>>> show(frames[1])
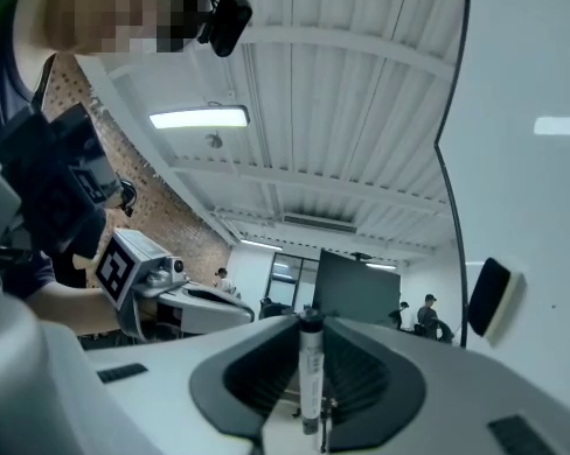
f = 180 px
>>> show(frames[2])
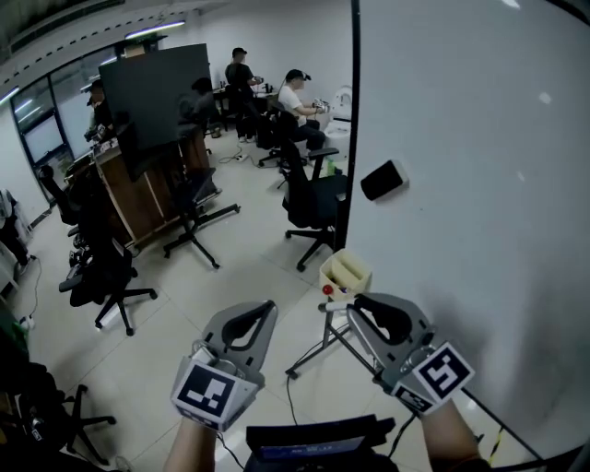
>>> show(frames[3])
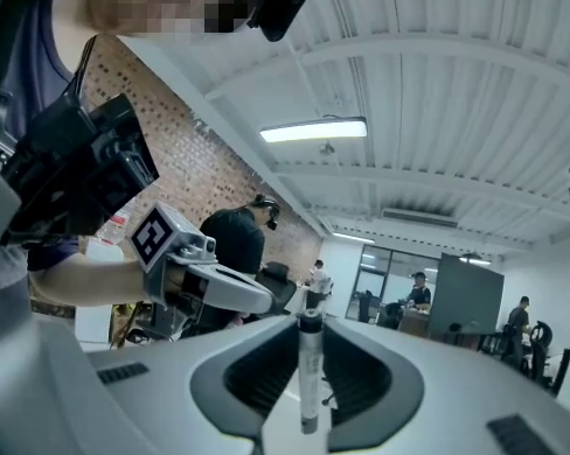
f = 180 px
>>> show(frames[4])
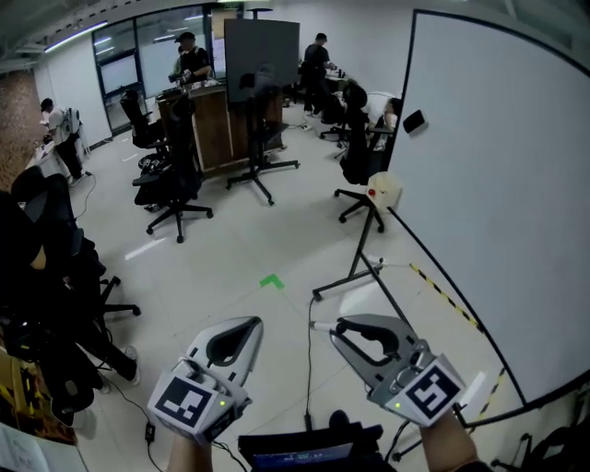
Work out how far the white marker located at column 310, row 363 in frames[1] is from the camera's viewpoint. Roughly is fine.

9 centimeters

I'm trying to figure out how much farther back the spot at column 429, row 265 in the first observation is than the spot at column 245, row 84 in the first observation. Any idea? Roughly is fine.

208 centimeters

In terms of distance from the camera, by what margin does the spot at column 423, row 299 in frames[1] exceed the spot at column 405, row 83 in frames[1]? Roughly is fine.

239 centimeters

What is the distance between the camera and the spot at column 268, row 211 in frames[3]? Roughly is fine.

125 centimeters

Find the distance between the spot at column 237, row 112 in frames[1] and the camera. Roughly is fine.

133 centimeters

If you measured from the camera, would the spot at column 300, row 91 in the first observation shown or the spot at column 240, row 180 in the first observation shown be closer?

the spot at column 300, row 91 in the first observation shown

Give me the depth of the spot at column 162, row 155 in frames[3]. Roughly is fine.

168 centimeters

